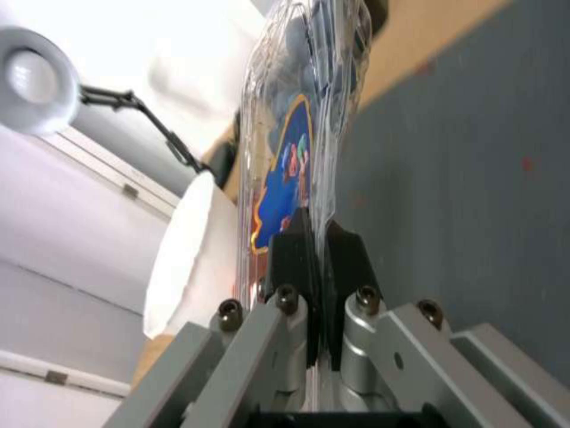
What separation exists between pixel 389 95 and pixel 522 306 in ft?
0.757

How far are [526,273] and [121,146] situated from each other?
1121 mm

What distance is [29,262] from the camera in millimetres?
1026

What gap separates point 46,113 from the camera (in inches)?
18.84

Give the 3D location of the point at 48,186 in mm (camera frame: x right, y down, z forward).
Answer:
(-708, -69, 860)

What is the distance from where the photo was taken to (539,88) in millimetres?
219

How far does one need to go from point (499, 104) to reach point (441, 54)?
3.67 inches

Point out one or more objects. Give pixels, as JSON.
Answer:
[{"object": "lid", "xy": [279, 172]}]

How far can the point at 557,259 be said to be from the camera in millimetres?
177

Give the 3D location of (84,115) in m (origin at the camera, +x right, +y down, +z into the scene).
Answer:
(-0.659, -0.253, 0.945)

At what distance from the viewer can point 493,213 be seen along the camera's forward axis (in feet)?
0.703

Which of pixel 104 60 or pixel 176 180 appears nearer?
pixel 104 60

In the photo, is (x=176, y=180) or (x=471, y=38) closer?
(x=471, y=38)

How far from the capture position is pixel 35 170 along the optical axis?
827 mm

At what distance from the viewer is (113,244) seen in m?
0.999

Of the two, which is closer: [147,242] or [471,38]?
[471,38]

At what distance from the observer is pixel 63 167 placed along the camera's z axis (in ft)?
2.715

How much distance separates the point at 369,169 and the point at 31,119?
0.535 metres
